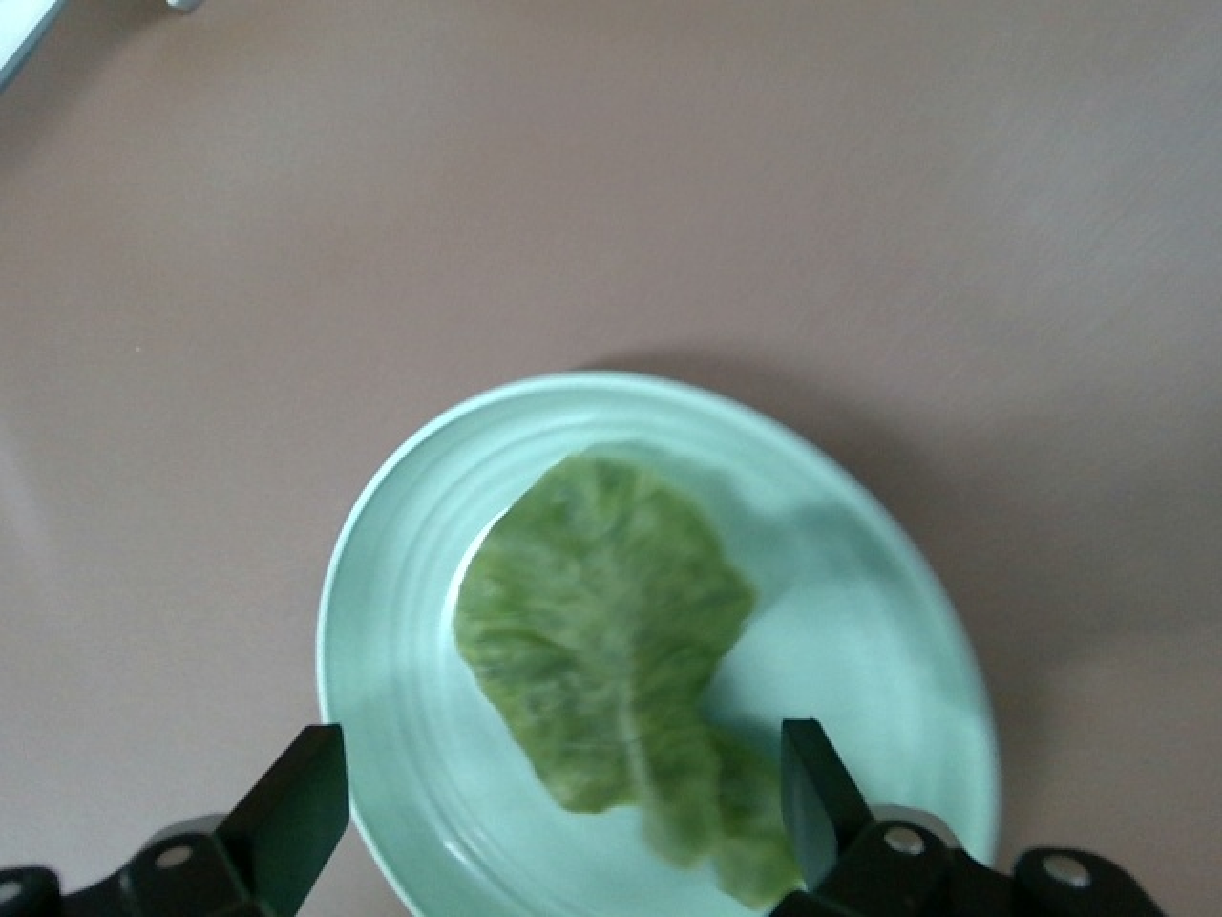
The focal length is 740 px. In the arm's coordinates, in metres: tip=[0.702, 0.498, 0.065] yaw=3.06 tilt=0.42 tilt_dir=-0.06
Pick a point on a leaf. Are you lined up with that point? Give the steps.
Leaf: pixel (606, 646)
Where the gripper would land: (635, 665)
Gap right in the picture ≈ -0.010 m
Gap up in the picture ≈ 0.003 m
Picture right, in the arm's axes = (cos(yaw), sin(yaw)) = (cos(3.06), sin(3.06)) = (-0.997, 0.082)
Picture up, in the arm's axes = (-sin(yaw), cos(yaw)) = (-0.082, -0.997)
Move = gap right × picture right + gap up × picture up = -0.010 × (-0.997, 0.082) + 0.003 × (-0.082, -0.997) = (0.010, -0.004) m
New position = tip + move = (0.702, 0.498) + (0.010, -0.004) = (0.712, 0.494) m
Length of the move = √(0.010² + (-0.004)²) = 0.011 m
Lined up (within 0.02 m)? 0.011 < 0.02, so yes
